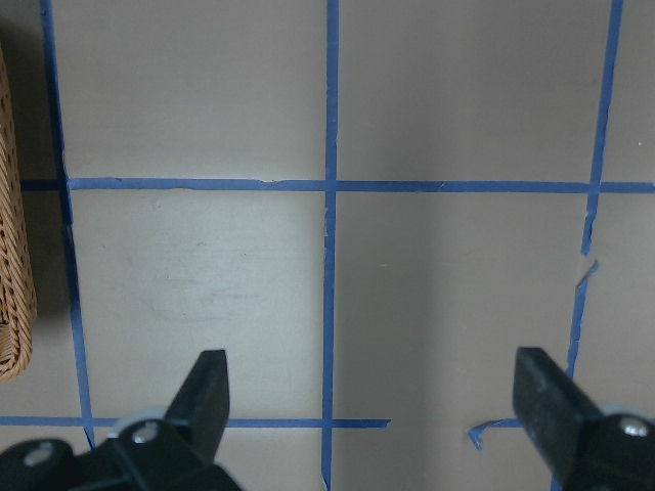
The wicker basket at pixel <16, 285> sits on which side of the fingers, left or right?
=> left
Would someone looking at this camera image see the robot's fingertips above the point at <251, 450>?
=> yes
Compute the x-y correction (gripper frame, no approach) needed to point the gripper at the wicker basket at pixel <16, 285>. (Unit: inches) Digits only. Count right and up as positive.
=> [-10.6, -1.6]
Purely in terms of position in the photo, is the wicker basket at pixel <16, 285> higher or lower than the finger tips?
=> higher
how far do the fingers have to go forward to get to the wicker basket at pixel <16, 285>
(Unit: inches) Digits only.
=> 8.3
